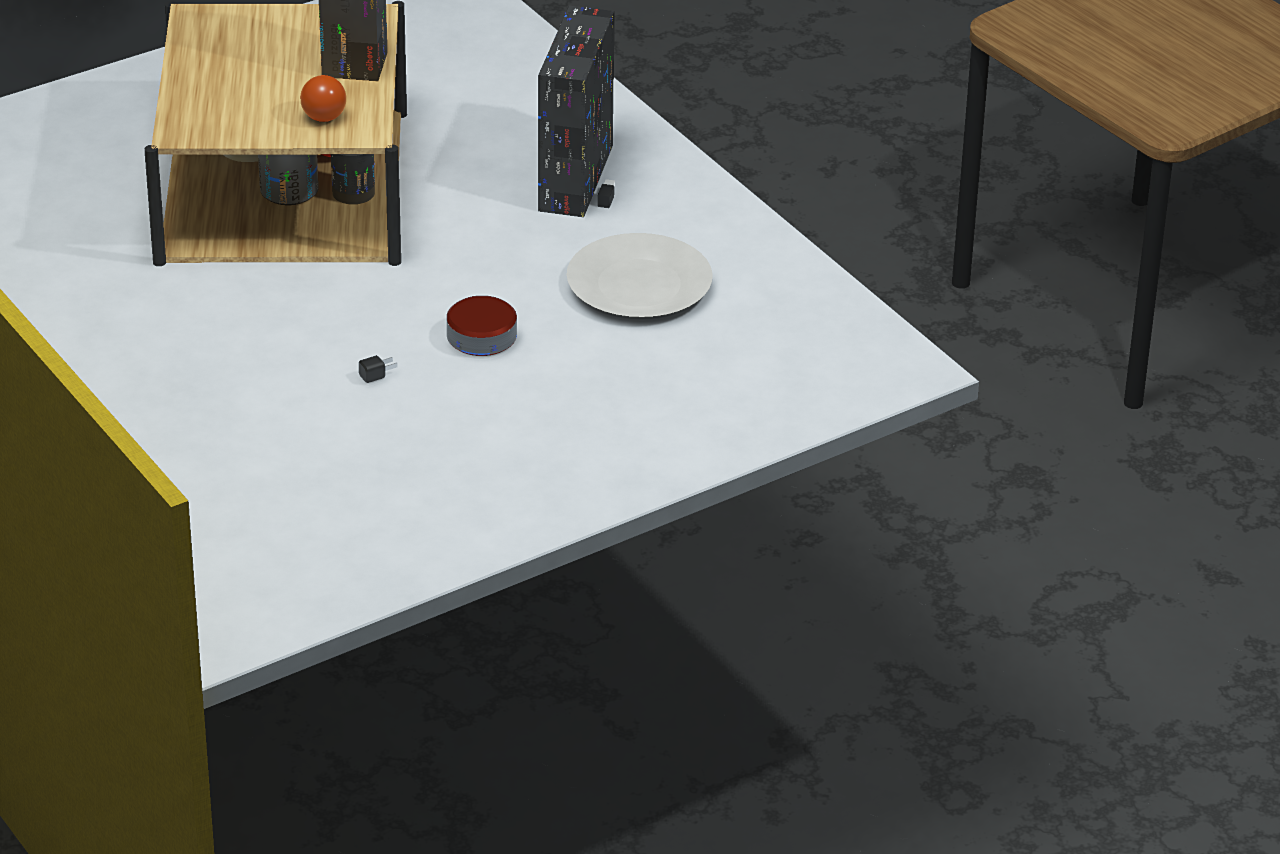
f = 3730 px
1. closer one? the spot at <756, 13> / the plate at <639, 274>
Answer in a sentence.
It's the plate at <639, 274>.
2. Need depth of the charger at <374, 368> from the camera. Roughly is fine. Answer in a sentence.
It's 4.4 m away.
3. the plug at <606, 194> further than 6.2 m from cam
no
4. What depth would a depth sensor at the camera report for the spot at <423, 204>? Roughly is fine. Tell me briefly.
4.7 m.
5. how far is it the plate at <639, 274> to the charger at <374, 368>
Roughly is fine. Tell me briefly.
Close to 0.4 m.
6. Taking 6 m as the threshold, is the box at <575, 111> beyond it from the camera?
no
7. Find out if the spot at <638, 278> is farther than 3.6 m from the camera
yes
